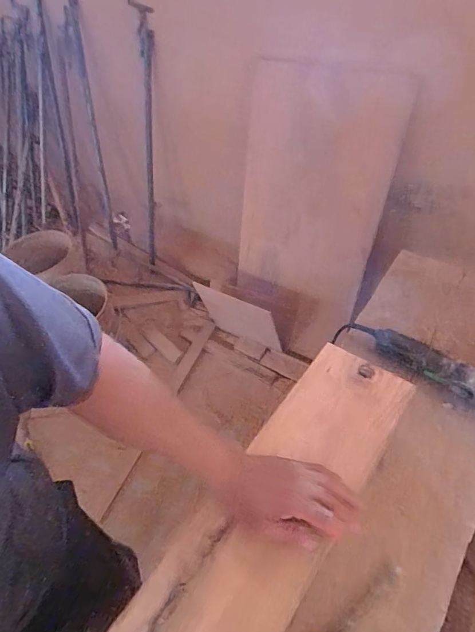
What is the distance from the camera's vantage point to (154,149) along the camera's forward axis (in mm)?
1828

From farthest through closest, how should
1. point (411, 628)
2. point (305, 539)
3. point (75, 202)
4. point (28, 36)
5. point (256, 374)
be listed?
1. point (75, 202)
2. point (28, 36)
3. point (256, 374)
4. point (411, 628)
5. point (305, 539)

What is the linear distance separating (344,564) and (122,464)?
986 millimetres

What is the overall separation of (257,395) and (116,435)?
3.732ft

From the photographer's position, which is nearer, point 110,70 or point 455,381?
point 455,381

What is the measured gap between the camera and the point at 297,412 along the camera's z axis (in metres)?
0.578

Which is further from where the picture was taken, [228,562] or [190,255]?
[190,255]

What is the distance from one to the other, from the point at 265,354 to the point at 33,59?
1720 mm

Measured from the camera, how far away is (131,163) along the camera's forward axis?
6.388 ft

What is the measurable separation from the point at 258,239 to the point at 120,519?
3.556ft

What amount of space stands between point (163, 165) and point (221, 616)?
1.787 m

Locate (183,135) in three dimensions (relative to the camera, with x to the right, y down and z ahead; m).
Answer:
(-0.234, -0.784, 1.712)

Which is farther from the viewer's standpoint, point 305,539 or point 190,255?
point 190,255

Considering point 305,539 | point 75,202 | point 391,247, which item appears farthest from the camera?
point 75,202

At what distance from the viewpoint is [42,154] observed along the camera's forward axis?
7.116 ft

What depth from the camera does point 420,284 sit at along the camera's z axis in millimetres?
927

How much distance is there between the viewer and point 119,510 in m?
1.248

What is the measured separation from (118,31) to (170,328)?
1.193 m

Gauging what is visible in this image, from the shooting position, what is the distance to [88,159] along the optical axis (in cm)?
207.1

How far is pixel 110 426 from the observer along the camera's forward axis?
44.9 centimetres

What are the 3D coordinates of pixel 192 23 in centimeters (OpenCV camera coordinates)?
(-15.4, -98.9, 133.6)

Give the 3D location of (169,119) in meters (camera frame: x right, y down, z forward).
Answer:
(-0.290, -0.843, 1.690)

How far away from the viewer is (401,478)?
2.081 feet
